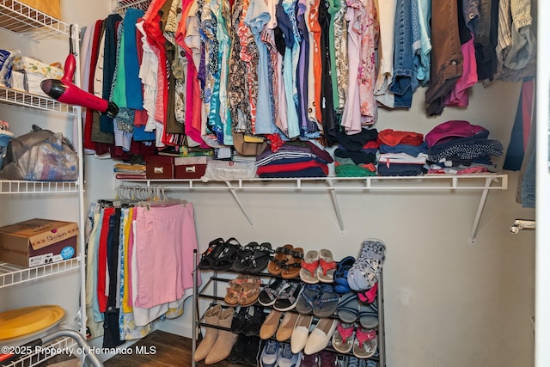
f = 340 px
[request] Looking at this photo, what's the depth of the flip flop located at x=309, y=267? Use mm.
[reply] Approximately 1599 millimetres.
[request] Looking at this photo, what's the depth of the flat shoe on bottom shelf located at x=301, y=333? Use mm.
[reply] Approximately 1571 millimetres.
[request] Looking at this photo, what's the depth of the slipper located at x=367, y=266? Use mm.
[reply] Approximately 1475 millimetres.
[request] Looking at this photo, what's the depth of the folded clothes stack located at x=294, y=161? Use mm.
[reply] Approximately 1657 millimetres.
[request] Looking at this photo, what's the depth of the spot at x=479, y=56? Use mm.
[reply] Approximately 1231 millimetres.
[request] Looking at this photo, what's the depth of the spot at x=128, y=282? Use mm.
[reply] Approximately 1778 millimetres.
